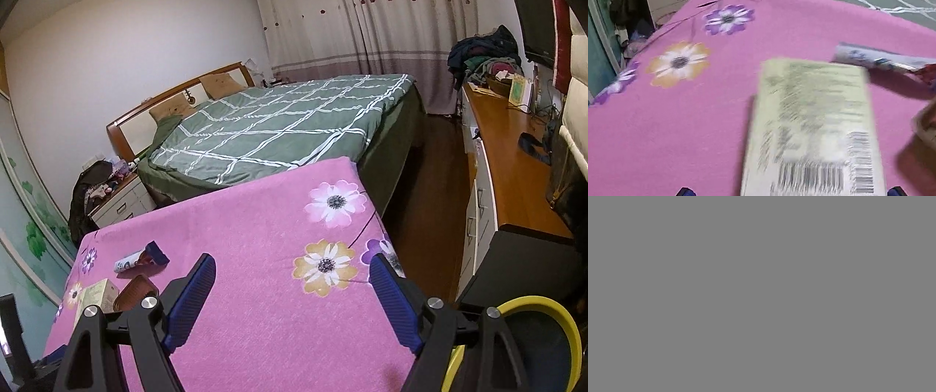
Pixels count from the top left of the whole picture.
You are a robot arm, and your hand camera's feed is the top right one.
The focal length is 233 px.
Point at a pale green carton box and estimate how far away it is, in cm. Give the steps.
Position in the image: (813, 139)
Opposite edges: (746, 137), (878, 149)
Size in pixels = sqrt((878 - 746)**2 + (149 - 137)**2) = 133 px
Physical size ~ 7.4 cm
Distance = focal length * physical size / size in pixels = 233 * 7.4 / 133 = 13.0 cm
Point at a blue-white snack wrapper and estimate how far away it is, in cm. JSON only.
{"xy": [896, 65], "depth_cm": 19.5}
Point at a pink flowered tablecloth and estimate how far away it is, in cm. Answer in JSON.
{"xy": [639, 181], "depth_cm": 13.6}
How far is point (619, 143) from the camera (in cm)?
15.4
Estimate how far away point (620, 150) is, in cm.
15.0
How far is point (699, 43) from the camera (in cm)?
23.5
